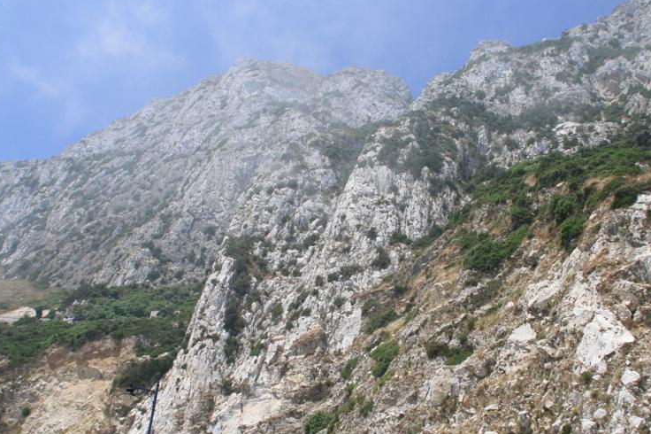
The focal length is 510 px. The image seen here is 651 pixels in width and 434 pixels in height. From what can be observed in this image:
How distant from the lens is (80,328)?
60410 millimetres

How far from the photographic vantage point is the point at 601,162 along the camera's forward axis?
38084 millimetres

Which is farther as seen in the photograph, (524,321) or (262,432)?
(262,432)

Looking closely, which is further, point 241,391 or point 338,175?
point 338,175

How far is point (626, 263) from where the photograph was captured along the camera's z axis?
2205 centimetres

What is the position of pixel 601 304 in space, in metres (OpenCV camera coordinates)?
(11.52, 3.63, 20.85)

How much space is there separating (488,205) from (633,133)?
23600mm

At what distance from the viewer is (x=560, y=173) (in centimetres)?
3753

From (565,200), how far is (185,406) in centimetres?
3351

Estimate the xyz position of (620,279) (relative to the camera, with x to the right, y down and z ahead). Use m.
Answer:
(12.52, 2.64, 21.21)

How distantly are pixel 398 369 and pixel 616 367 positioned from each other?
1494 centimetres

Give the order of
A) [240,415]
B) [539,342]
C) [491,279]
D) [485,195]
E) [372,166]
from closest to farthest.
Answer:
[539,342], [491,279], [240,415], [485,195], [372,166]

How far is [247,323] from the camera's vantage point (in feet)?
166

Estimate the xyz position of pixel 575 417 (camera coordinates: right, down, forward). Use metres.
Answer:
(8.86, 7.10, 17.78)

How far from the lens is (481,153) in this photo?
7221cm

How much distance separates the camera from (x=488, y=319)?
2836 centimetres

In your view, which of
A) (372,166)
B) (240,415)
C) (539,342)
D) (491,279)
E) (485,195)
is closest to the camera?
(539,342)

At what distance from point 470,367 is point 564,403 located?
638 centimetres

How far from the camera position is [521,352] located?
2294cm

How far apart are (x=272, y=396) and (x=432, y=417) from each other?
18.9 m

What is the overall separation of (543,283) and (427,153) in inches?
1713

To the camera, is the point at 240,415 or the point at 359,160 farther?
the point at 359,160

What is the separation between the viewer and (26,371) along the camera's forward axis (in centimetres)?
5488
